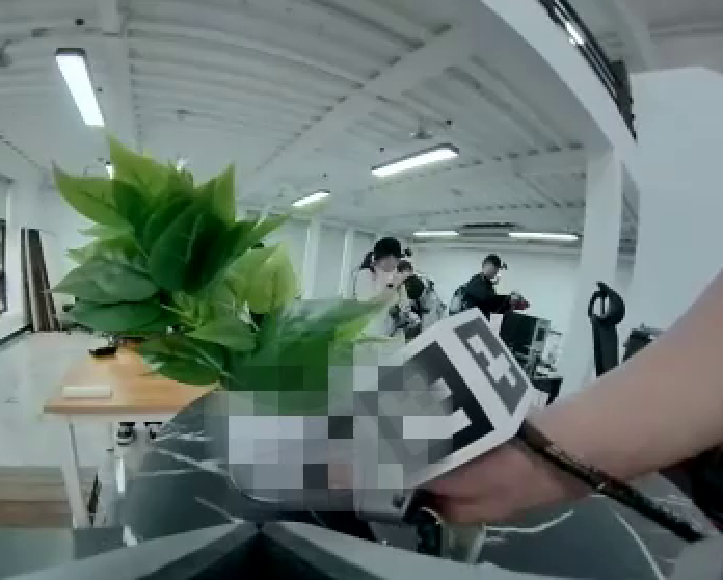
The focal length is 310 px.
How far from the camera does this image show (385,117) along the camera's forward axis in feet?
10.581

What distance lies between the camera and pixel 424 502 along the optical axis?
0.179 metres

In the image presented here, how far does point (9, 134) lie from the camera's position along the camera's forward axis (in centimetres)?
227.2

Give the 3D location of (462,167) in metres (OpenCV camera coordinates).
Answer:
(1.319, -1.580, 4.240)

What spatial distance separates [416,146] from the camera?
3844 millimetres

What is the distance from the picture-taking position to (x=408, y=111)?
306.4cm

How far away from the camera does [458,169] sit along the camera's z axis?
433.6 cm

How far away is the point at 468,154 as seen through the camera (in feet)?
12.634

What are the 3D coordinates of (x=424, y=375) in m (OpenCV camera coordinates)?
(0.035, 0.044, 0.169)

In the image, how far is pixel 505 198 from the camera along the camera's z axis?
198.22 inches

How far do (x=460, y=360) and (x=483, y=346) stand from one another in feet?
0.074

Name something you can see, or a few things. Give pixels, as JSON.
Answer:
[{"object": "plant", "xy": [190, 275]}, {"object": "wooden table", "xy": [117, 393]}]
